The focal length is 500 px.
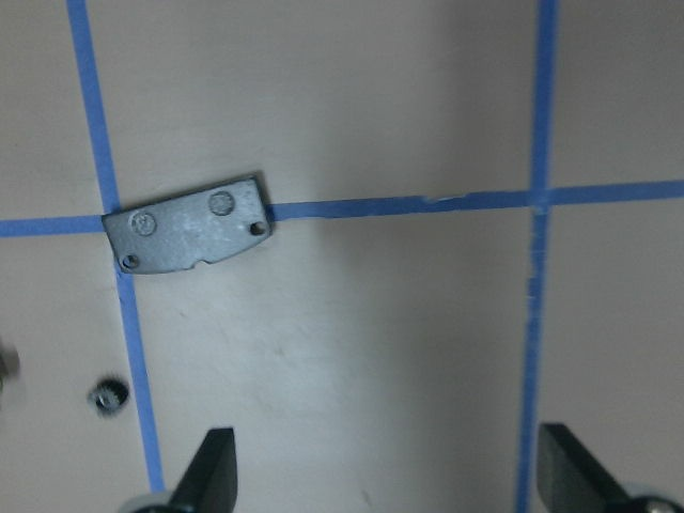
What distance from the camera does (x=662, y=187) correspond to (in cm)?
27.3

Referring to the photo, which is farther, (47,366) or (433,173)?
(47,366)

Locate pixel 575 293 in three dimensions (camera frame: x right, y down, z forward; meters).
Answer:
(0.135, 0.020, 0.290)

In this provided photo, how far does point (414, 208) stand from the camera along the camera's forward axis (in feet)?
0.912

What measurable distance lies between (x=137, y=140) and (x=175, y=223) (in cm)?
5.0

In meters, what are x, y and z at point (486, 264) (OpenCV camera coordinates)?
(0.082, 0.003, 0.286)

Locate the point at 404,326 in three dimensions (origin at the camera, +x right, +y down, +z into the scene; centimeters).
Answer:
(3.6, 4.1, 29.6)

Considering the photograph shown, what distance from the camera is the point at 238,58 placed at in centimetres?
25.8

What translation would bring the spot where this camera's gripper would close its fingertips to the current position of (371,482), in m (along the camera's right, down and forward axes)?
(0.005, 0.089, 0.165)

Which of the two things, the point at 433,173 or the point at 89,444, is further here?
the point at 89,444

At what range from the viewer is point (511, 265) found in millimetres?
286

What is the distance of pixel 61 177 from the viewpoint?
276 millimetres

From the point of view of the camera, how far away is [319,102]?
26.4 cm

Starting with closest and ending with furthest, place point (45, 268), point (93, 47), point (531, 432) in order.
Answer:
point (93, 47) → point (45, 268) → point (531, 432)

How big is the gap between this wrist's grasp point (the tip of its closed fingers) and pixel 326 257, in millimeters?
140

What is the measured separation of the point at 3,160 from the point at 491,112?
268 millimetres

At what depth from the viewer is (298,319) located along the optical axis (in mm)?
296

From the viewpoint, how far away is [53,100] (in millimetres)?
265

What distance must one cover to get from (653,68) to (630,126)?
30 mm

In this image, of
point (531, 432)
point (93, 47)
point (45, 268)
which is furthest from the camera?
point (531, 432)

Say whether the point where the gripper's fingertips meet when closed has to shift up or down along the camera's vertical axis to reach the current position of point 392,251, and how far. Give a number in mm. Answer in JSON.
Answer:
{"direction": "up", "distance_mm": 61}

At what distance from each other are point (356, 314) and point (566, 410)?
0.480 ft

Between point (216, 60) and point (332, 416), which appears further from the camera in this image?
point (332, 416)

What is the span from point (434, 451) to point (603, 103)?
0.748ft

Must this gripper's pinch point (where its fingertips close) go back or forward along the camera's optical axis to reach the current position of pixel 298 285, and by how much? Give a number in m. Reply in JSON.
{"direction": "forward", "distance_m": 0.130}

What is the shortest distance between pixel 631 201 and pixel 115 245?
0.288 metres

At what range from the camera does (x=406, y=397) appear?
0.308 m
